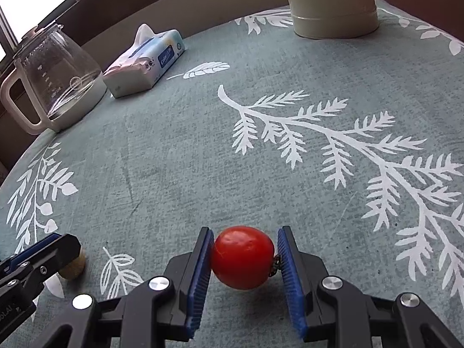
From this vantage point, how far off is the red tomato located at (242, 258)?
10.3 cm
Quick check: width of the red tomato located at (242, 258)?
2.6 cm
